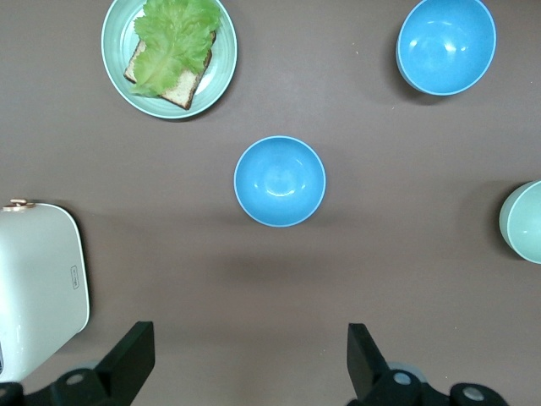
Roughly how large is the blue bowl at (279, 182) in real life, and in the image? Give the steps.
True size ≈ 14.0 cm
Opposite edges: (280, 135), (280, 227)
Apparent size = 227 - 135 = 92 px
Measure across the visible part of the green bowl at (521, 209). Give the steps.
True size ≈ 10.6 cm
Opposite edges: (520, 187), (520, 255)
Apparent size = 255 - 187 = 68 px
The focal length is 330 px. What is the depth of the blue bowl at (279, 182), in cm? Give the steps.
Depth = focal length × true size / apparent size = 330 × 14.0 / 92 = 50.2 cm
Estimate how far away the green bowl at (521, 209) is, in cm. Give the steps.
Depth = focal length × true size / apparent size = 330 × 10.6 / 68 = 51.4 cm
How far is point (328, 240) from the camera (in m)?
0.557
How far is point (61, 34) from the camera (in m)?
0.509
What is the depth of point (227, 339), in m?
0.592
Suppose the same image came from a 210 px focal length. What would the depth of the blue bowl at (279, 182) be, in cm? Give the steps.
Depth = focal length × true size / apparent size = 210 × 14.0 / 92 = 32.0 cm
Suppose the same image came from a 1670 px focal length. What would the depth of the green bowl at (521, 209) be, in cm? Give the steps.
Depth = focal length × true size / apparent size = 1670 × 10.6 / 68 = 260.3 cm
